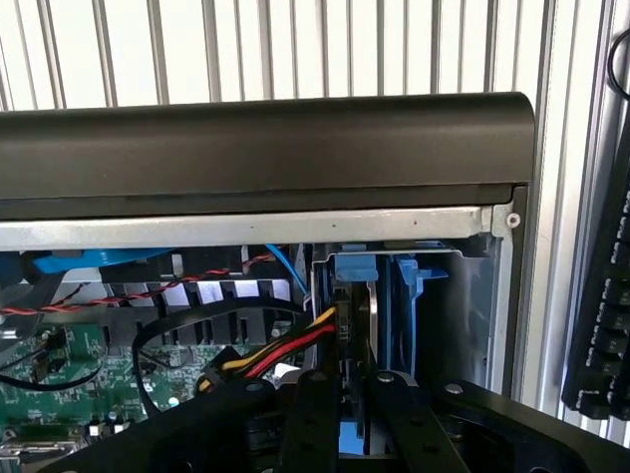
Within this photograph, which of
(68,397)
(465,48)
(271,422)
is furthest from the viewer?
(68,397)

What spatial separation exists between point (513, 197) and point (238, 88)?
0.228 meters

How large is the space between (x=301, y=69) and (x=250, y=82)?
0.039 meters

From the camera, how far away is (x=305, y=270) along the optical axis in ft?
0.680

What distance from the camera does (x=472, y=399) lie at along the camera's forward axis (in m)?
0.097

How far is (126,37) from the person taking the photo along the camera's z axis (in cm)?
29.0

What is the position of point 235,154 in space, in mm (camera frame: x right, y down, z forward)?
(-26, -27, 131)

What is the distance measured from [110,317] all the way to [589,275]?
1.148 ft

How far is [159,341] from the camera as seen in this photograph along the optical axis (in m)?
0.230

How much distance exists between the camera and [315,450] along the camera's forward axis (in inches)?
2.89

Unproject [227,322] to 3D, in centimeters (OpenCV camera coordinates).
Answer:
(-5.1, 5.0, 22.6)

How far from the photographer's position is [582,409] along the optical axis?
31.4 cm

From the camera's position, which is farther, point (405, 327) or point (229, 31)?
point (229, 31)

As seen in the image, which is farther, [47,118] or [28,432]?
[28,432]

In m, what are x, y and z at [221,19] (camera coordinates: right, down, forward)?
(-0.069, -0.159, 0.287)

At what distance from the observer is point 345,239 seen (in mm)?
138

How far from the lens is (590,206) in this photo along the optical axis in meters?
0.308

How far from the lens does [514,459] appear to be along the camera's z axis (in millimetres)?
86

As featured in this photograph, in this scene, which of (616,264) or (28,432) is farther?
(28,432)

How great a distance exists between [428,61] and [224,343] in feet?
0.800

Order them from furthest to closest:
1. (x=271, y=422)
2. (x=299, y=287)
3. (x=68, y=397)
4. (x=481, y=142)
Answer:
(x=68, y=397) → (x=299, y=287) → (x=481, y=142) → (x=271, y=422)

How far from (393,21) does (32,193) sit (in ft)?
0.848

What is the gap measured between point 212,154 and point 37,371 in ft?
0.952
